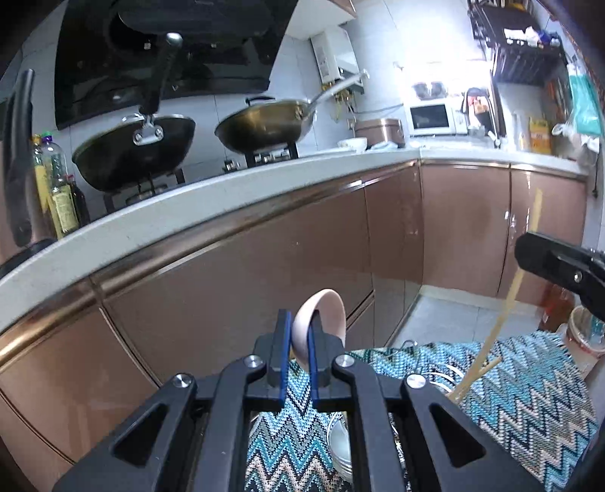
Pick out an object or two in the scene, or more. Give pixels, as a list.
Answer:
- zigzag-patterned cloth [529,386]

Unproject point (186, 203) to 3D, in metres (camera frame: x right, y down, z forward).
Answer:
(-0.131, -0.060, 0.243)

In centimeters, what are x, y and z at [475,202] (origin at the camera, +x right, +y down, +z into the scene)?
(78.2, -23.3, 79.5)

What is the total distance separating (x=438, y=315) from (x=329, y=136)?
1.198 metres

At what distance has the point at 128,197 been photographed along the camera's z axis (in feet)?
1.415

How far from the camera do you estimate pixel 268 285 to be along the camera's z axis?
362mm

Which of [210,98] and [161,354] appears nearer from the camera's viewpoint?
[161,354]

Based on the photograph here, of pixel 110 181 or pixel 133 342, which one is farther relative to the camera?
pixel 110 181

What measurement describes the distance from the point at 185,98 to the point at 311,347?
970 millimetres

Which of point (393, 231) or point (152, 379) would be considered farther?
point (393, 231)

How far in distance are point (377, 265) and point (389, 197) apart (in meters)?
0.213

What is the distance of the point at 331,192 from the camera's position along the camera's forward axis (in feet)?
1.471

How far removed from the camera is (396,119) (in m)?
1.181

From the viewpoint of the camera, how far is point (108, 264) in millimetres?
186

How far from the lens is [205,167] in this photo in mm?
802

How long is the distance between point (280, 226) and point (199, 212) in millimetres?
140

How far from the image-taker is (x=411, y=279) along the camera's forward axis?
959 mm

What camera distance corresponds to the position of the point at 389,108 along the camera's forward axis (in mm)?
1301
